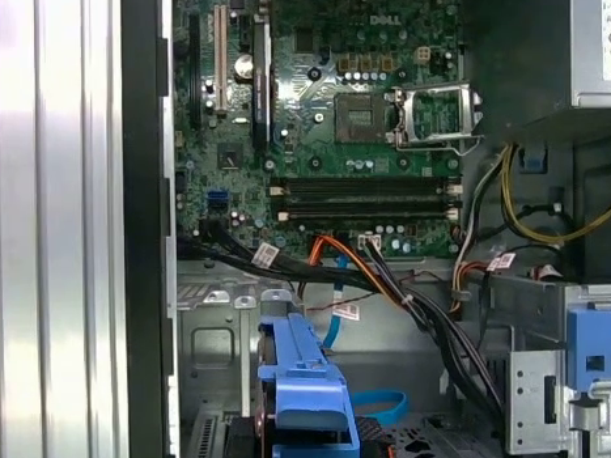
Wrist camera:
the spot at (60,62) depth from viewpoint	44.1 centimeters
closer to camera (the spot at (134,330) vs the spot at (64,96))	the spot at (134,330)
the spot at (92,224) distance from the spot at (233,111)	15.7 centimeters
the spot at (134,330) ↔ the spot at (64,96) distance	26.7 centimeters
depth of the spot at (233,111)	43.8 centimeters
the spot at (92,224) depth estimate	44.0 centimeters
